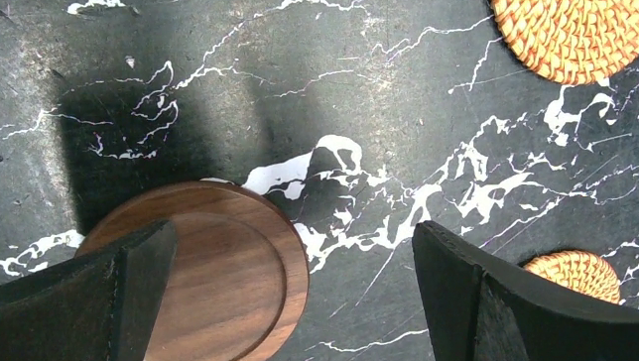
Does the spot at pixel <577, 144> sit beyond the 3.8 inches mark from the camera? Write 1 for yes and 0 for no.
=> 1
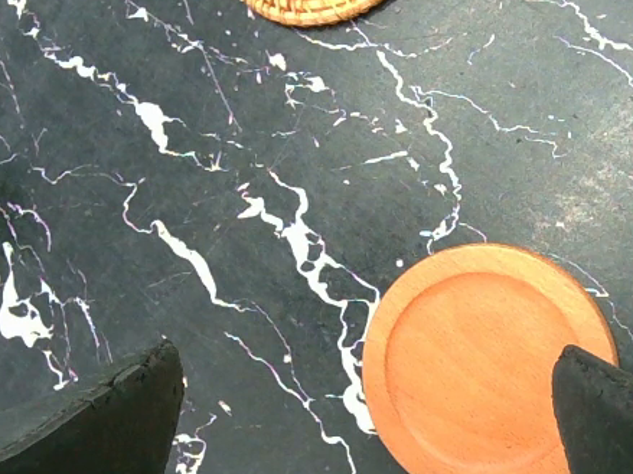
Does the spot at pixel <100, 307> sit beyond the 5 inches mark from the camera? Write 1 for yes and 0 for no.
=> 1
